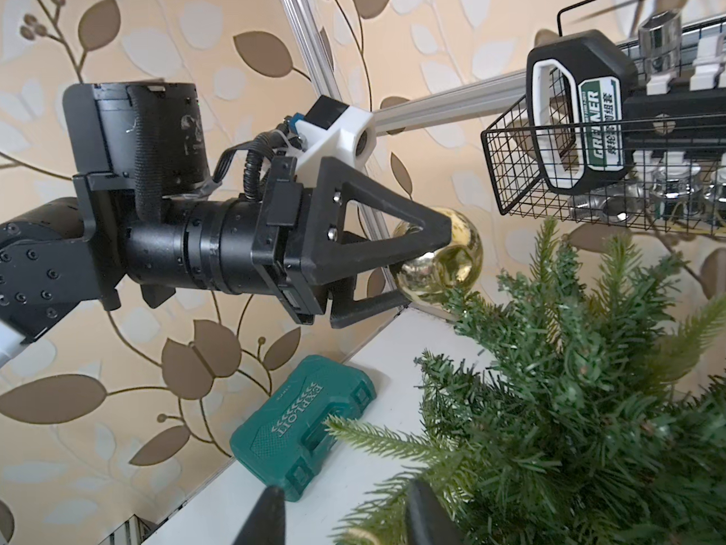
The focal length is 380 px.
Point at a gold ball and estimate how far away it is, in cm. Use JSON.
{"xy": [450, 267], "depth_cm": 22.6}
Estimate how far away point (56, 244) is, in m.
0.219
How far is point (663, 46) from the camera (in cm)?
23.9
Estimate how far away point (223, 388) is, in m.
0.807
